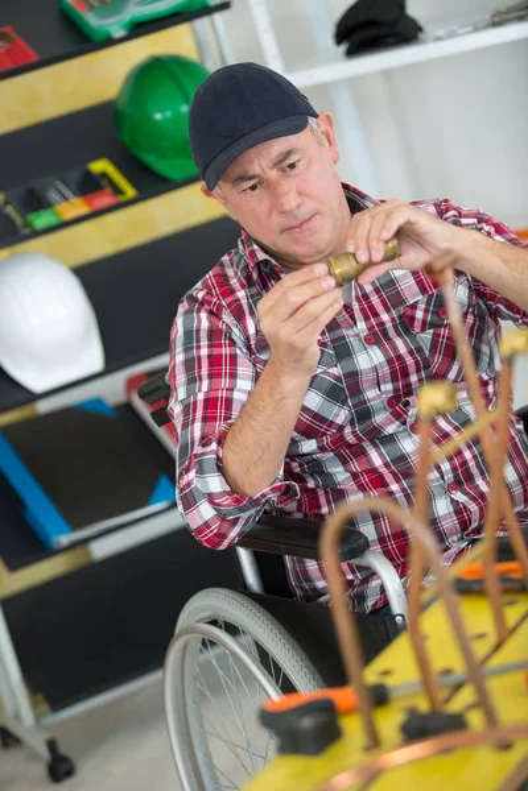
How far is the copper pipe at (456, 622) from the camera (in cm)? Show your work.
Edges: (340, 506), (493, 727)
True span: about 18.2 cm
Span in the image = sqrt((493 - 340)^2 + (727 - 506)^2) = 269 px
Focal length: about 1970 px
Distance = focal length * true span / span in the image = 1970 * 18.2 / 269 = 133.3 cm
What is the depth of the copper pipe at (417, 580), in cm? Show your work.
Edges: (421, 419), (430, 705)
True span: about 21.6 cm
Span in the image = sqrt((430 - 421)^2 + (705 - 419)^2) = 286 px
Distance = focal length * true span / span in the image = 1970 * 21.6 / 286 = 148.8 cm
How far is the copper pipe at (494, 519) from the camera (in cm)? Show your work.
Edges: (503, 363), (498, 641)
True span: about 22.0 cm
Span in the image = sqrt((503 - 498)^2 + (641 - 363)^2) = 278 px
Distance = focal length * true span / span in the image = 1970 * 22.0 / 278 = 155.9 cm
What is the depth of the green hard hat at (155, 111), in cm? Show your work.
Edges: (168, 55), (169, 181)
True span: about 18.4 cm
Span in the image = sqrt((169 - 168)^2 + (181 - 55)^2) = 126 px
Distance = focal length * true span / span in the image = 1970 * 18.4 / 126 = 287.7 cm
